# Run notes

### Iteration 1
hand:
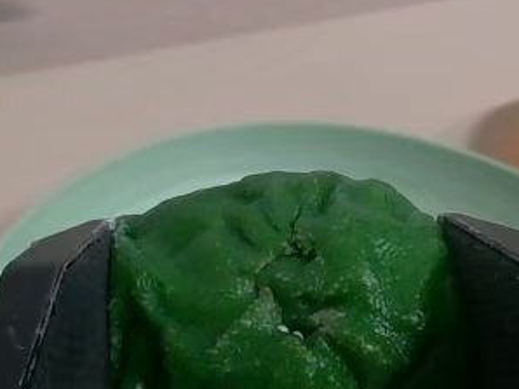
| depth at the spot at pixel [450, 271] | 96 millimetres. |
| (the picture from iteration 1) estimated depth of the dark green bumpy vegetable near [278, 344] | 82 millimetres. |
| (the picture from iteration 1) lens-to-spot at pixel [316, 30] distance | 395 millimetres. |

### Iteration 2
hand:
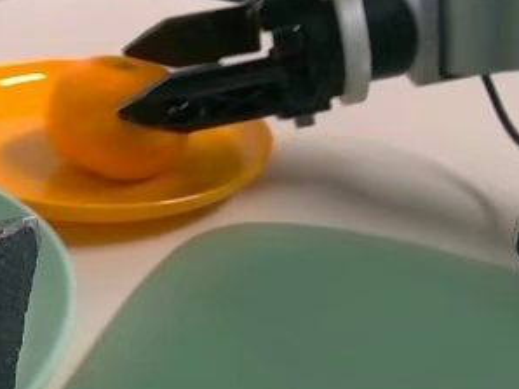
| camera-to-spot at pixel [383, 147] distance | 434 millimetres. |
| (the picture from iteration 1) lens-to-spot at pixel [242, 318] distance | 83 millimetres. |
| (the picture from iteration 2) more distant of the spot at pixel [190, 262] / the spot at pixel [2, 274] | The spot at pixel [190, 262]. |
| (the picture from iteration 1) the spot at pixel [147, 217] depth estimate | 103 millimetres. |
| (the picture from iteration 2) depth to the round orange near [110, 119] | 317 millimetres. |
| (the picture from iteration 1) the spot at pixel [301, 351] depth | 82 millimetres. |
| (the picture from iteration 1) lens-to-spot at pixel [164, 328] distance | 84 millimetres. |
